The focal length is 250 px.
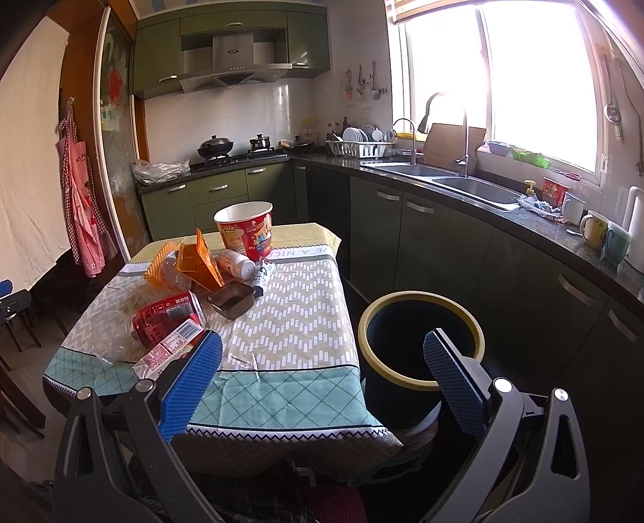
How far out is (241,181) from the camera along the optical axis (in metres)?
1.819

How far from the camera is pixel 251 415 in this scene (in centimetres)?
23.3

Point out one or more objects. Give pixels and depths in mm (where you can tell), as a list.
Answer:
- dark counter [523,225]: 473 mm
- sink [475,191]
- white bottle [236,264]: 454 mm

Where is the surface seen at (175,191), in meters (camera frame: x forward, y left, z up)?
(1.610, 1.104, 0.570)

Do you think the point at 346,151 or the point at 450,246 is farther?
the point at 346,151

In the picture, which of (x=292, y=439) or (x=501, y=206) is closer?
(x=292, y=439)

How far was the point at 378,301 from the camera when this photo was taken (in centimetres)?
46.6

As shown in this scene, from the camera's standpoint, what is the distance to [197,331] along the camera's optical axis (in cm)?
28.1

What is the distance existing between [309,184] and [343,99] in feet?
3.157

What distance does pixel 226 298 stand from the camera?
0.388 meters

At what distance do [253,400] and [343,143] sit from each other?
5.459 ft

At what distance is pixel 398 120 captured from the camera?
140.2 cm

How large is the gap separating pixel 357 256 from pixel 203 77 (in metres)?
1.838

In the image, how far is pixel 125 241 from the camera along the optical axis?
46.41 inches

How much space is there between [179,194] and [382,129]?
1.617 meters

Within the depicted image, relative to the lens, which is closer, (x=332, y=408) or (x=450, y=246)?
(x=332, y=408)

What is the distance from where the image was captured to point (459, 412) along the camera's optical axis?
0.229 feet

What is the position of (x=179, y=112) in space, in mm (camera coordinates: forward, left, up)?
(1707, 1297, 1419)
